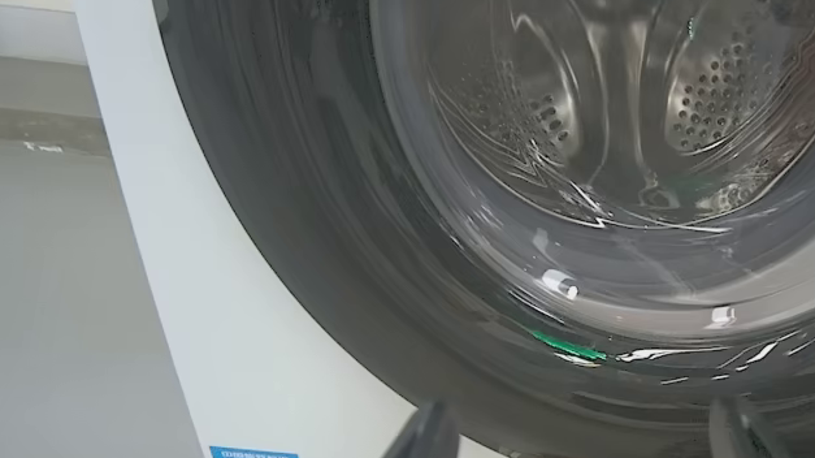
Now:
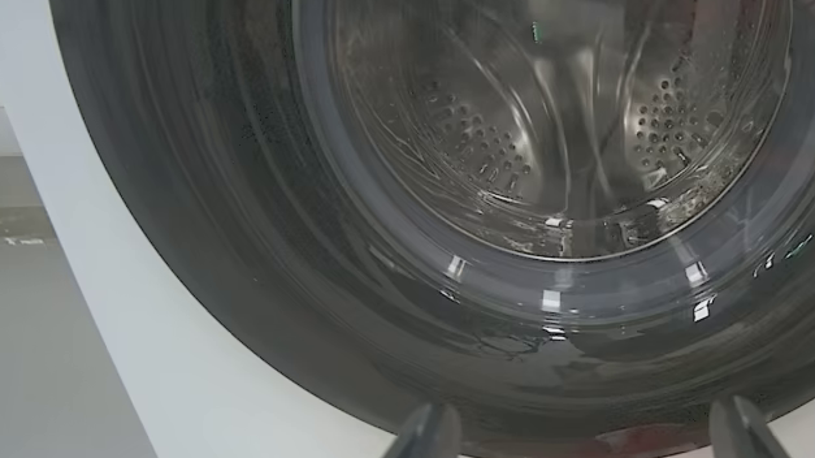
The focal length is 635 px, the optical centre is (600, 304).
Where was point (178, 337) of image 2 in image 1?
[215, 255]
